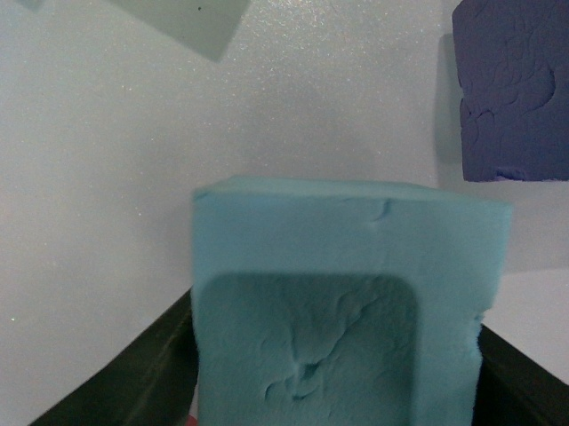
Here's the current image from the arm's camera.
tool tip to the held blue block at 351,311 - 3.6 centimeters
